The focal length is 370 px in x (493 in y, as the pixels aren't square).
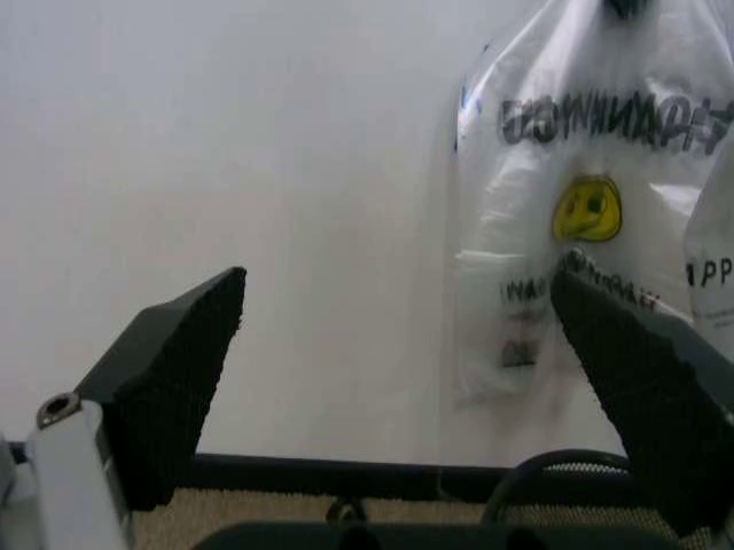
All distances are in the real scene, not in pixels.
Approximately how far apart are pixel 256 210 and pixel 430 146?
0.21m

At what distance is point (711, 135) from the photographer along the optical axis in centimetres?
34.6

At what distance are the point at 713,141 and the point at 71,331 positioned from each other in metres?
0.75

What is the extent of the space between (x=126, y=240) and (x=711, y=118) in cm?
63.0

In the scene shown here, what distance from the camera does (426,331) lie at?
0.50 m

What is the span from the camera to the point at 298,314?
1.617 feet

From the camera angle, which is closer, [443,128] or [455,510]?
[443,128]

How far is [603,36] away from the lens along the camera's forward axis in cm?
36.8

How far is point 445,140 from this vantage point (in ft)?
1.41

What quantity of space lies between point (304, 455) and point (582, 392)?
0.41 metres

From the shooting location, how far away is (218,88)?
1.348ft

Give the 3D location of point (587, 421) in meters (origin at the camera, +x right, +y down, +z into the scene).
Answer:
(0.327, 0.159, 0.549)

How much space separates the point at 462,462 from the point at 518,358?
192 mm

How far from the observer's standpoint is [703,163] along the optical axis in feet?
1.13

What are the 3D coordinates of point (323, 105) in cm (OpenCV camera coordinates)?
(-4.7, -14.4, 41.8)

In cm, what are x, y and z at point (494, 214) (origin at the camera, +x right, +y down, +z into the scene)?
(13.8, -5.0, 40.0)

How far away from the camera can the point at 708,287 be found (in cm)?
35.3

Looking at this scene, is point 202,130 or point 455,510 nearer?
point 202,130

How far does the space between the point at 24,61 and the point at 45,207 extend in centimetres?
12.3

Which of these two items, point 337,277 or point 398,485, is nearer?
point 337,277

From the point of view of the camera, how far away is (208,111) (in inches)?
16.45
